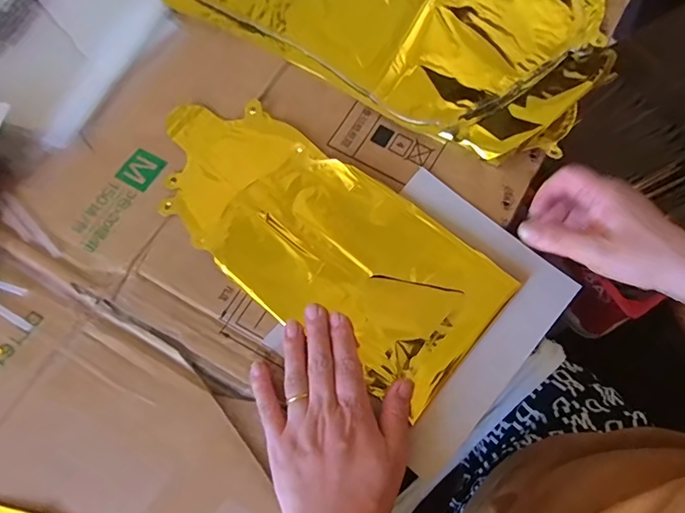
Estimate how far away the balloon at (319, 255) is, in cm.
37.1
